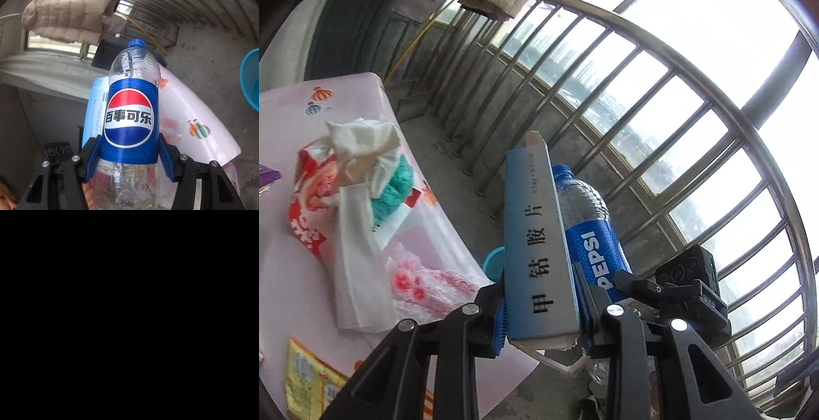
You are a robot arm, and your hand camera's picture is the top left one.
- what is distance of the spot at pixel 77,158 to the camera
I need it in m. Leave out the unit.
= 0.071
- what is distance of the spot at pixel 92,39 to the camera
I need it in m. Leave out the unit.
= 0.776
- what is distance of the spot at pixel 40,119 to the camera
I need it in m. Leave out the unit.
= 2.193
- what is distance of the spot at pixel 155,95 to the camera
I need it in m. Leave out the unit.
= 0.114
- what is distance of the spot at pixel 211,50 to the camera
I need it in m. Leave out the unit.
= 0.596
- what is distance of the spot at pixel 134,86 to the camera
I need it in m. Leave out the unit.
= 0.107
